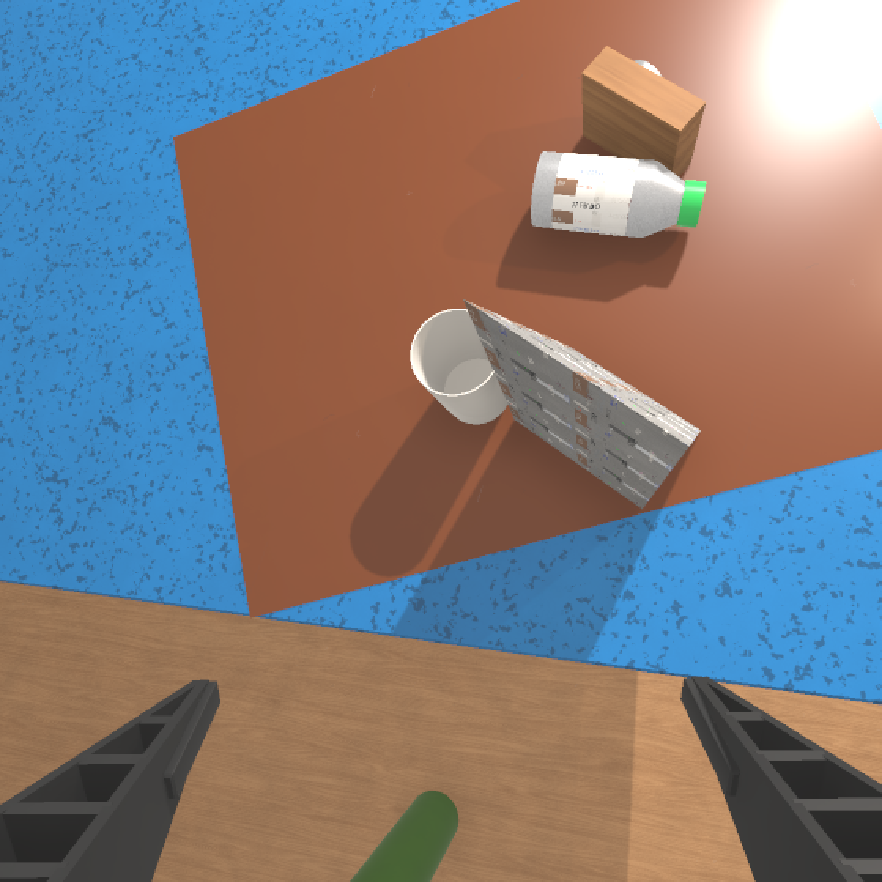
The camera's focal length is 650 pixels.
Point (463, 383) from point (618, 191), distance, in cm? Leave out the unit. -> 17
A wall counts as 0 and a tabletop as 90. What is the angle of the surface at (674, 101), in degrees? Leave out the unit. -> 90
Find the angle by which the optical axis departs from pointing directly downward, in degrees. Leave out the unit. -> 17
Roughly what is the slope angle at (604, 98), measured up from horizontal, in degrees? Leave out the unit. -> 90
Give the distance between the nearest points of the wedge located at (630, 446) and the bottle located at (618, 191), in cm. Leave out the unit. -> 8
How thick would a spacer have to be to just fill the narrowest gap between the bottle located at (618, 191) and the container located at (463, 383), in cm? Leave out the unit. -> 10
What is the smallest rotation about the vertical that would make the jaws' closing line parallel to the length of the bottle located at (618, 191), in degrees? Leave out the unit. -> 14
